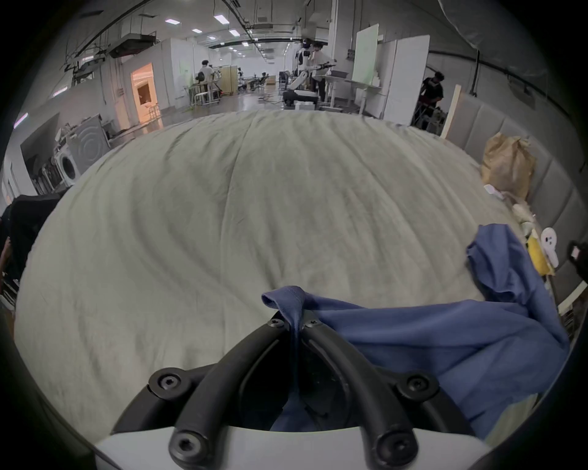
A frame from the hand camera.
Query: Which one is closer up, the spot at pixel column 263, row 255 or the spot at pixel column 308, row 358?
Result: The spot at pixel column 308, row 358
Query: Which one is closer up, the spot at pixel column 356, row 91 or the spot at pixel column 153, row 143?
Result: The spot at pixel column 153, row 143
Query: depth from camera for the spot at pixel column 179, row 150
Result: 31.1 centimeters
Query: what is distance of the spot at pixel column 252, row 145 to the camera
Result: 30.7 centimeters
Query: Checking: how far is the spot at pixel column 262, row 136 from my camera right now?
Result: 34.3 centimeters
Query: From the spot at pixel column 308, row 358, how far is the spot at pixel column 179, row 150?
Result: 43.9 centimeters
